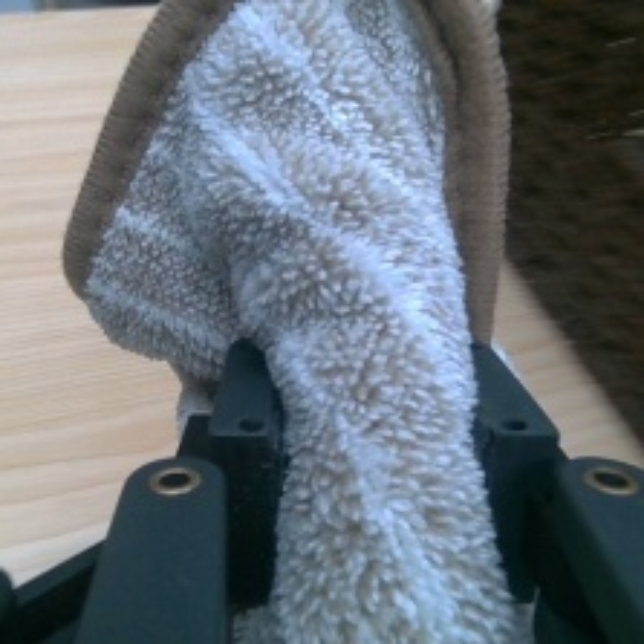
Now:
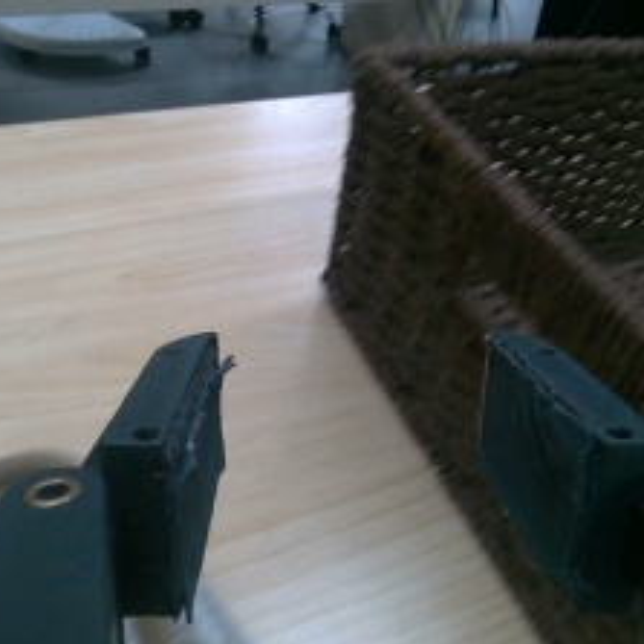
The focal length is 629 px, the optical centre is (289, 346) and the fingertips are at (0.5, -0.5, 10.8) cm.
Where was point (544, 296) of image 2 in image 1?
out of view
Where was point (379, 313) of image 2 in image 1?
[518, 188]
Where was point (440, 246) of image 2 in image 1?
[606, 93]
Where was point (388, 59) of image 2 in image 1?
out of view
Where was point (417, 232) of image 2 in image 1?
[577, 85]
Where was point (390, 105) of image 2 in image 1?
out of view
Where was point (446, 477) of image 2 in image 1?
[579, 349]
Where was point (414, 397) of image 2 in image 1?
[548, 268]
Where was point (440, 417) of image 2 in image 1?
[581, 285]
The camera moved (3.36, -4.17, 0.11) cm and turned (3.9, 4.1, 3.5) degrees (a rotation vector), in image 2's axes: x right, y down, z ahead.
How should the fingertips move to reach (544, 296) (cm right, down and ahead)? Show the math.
Match in image 1: out of view, so can't triangulate
Estimated depth ≈ 18.0 cm
Right of the camera = (x - centre x) × depth / focal length = (544 - 289) × 18.0 / 629 = 7.3 cm
Down from the camera = (y - centre y) × depth / focal length = (296 - 346) × 18.0 / 629 = -1.4 cm
Offset = (right, down, depth) - fingertips = (7.3, -1.4, 18.0) - (0.5, -0.5, 10.8) = (6.8, -0.9, 7.2) cm
Would the fingertips close on that exact spot? no
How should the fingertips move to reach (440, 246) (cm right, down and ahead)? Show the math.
Match in image 1: (606, 93)
Lens distortion: small
With the camera's turn undone = (606, 93) rotated by (-3.9, -4.1, -3.5) degrees = (531, 132)
Shift in y = 132 - 246 = -114 px
Pixels from centre = 132 - 346 = -214 px
Depth = (focal length × move down - pixels from centre × move ahead) / shift = (629 × (-4.17) - (-214) × 0.11) / (-114) = (-2622.93 - (-23.54)) / (-114) = -2599.39 / (-114) = 22.8 cm
Right of the camera = (x - centre x) × depth / focal length = (440 - 289) × 22.8 / 629 = 5.5 cm
Down from the camera = (y - centre y) × depth / focal length = (246 - 346) × 22.8 / 629 = -3.6 cm
Offset = (right, down, depth) - fingertips = (5.5, -3.6, 22.8) - (0.5, -0.5, 10.8) = (5.0, -3.1, 12.0) cm
Would the fingertips close on that exact spot? no
